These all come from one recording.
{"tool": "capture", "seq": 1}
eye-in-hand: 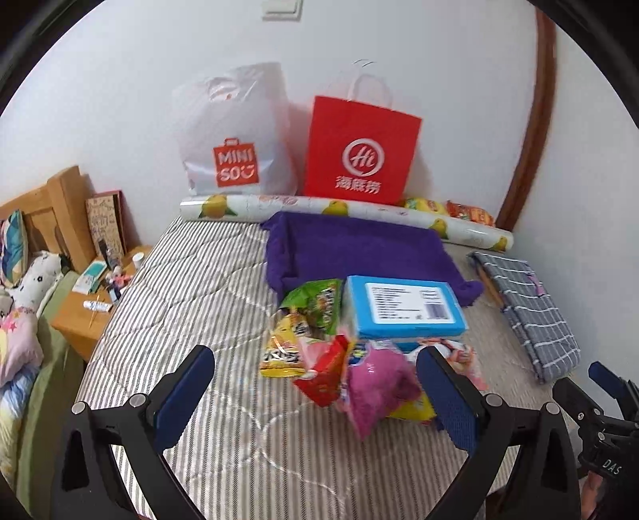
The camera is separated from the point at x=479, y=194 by 25.2 in.
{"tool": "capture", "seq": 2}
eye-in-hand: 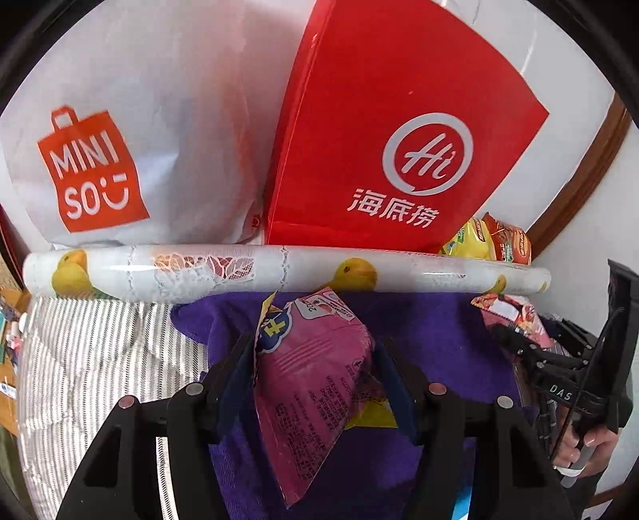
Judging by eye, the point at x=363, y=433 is 7.0 in from the camera.
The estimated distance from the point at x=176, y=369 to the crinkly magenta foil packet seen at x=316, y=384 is 5.6 in.
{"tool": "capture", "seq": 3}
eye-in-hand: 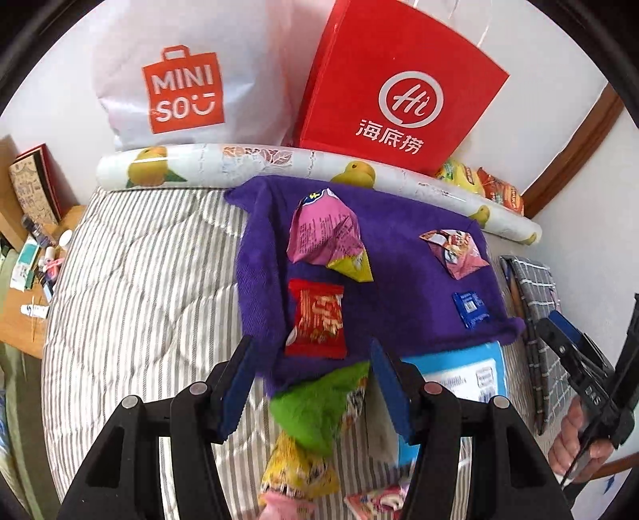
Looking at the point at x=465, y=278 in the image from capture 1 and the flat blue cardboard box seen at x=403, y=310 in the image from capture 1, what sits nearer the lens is the flat blue cardboard box seen at x=403, y=310 in the image from capture 1.
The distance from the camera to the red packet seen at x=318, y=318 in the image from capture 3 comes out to 8.1 in.
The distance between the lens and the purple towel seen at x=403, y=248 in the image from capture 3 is 12.1 in.
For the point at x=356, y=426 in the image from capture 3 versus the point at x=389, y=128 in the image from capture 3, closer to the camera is the point at x=356, y=426 in the image from capture 3.
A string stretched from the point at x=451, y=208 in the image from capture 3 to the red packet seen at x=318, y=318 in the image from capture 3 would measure 11.0 in.
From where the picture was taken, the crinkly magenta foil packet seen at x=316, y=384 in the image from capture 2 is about 3.7 in away.
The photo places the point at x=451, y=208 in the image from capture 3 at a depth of 12.8 in.
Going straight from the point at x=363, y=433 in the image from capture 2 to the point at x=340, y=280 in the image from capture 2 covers 5.3 in.
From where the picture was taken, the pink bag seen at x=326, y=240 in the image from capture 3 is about 8.3 in away.
